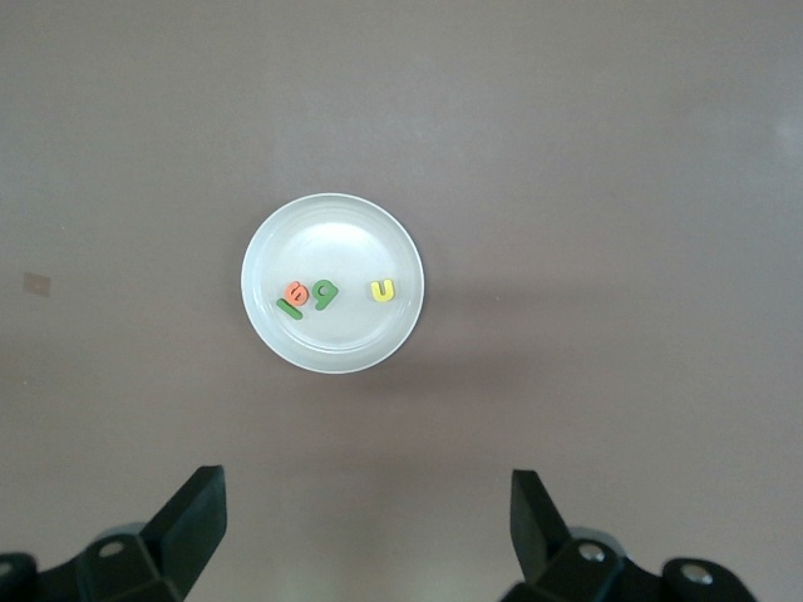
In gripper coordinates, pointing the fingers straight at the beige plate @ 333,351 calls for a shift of 7 cm left and 4 cm down.
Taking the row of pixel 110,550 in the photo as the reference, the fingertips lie above it.
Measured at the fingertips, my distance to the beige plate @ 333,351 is 39 cm.
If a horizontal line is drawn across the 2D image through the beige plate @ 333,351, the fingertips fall below it.
